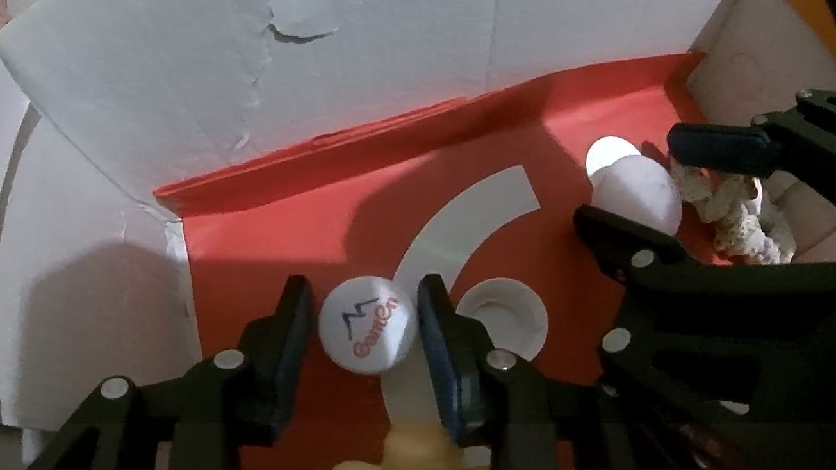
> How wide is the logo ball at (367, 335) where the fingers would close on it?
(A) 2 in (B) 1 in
(B)
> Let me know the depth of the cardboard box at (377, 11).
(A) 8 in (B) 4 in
(B)
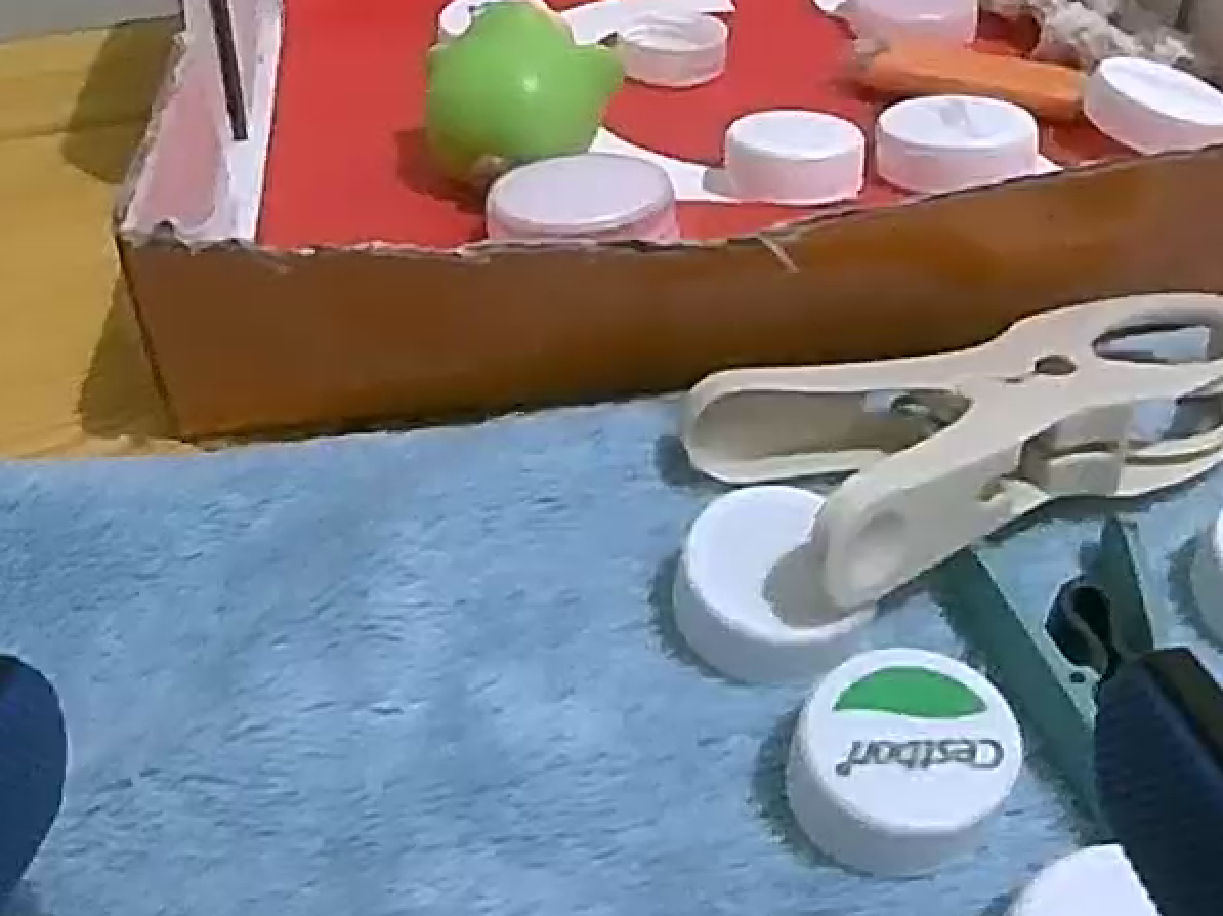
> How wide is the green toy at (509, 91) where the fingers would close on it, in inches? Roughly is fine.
2 in
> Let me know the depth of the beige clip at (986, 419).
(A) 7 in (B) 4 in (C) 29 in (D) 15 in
(A)
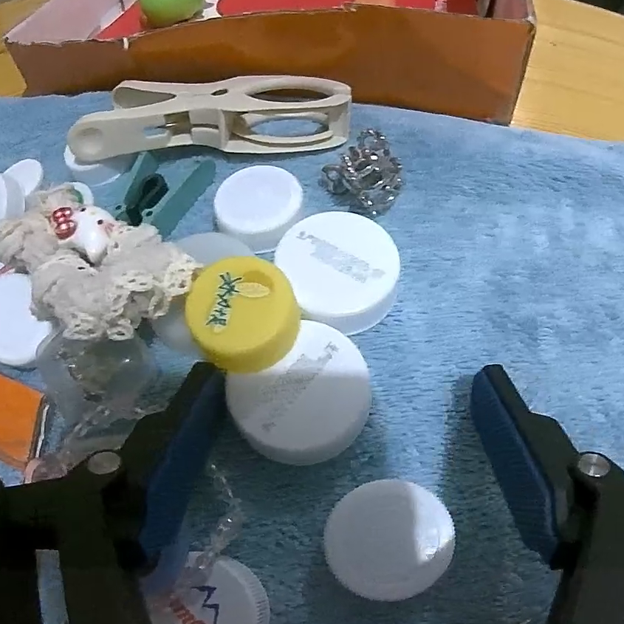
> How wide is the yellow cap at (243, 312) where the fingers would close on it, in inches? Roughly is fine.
1 in
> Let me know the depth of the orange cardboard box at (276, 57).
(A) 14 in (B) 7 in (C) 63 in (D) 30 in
(B)
